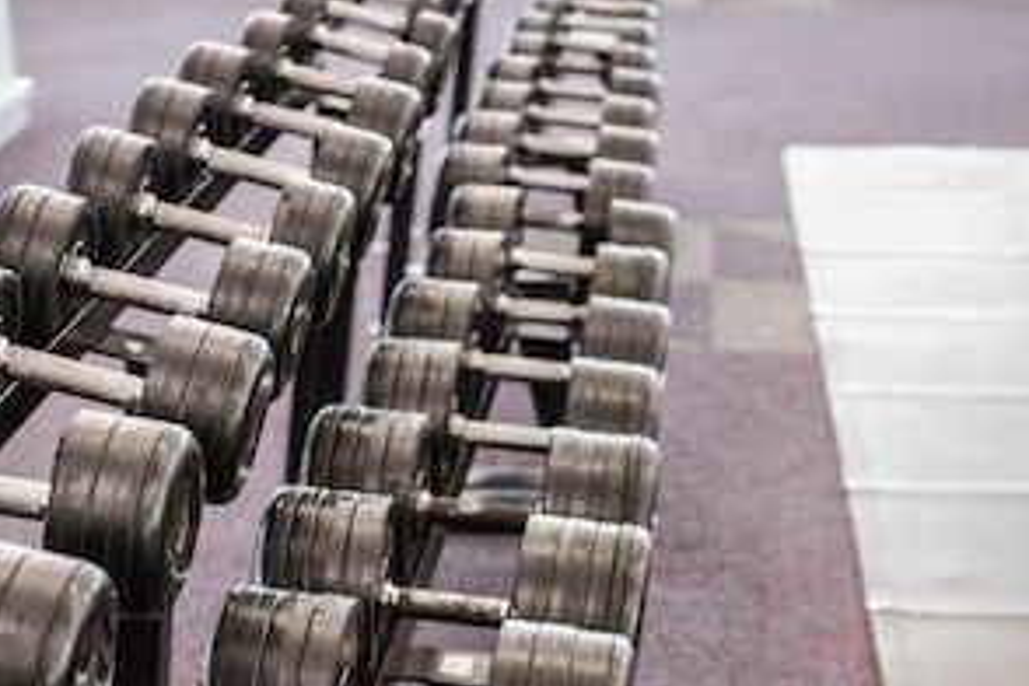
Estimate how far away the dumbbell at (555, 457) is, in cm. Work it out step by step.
Opposite edges: (303, 452), (657, 491)
Real size ≈ 39.5 cm
Size in pixels = √((657 − 303)² + (491 − 452)²) = 356 px
Focal length ≈ 1840 px
Depth = focal length × real size / size in pixels = 1840 × 39.5 / 356 = 204.2 cm
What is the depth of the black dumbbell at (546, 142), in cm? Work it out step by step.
Opposite edges: (456, 132), (657, 155)
Real size ≈ 34.2 cm
Size in pixels = √((657 − 456)² + (155 − 132)²) = 202 px
Depth = focal length × real size / size in pixels = 1840 × 34.2 / 202 = 311.5 cm
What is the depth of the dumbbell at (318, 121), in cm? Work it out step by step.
Opposite edges: (184, 55), (415, 155)
Real size ≈ 38.0 cm
Size in pixels = √((415 − 184)² + (155 − 55)²) = 252 px
Depth = focal length × real size / size in pixels = 1840 × 38.0 / 252 = 277.5 cm
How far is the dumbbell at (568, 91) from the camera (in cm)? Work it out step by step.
Opposite edges: (485, 82), (658, 107)
Real size ≈ 32.2 cm
Size in pixels = √((658 − 485)² + (107 − 82)²) = 175 px
Depth = focal length × real size / size in pixels = 1840 × 32.2 / 175 = 338.6 cm
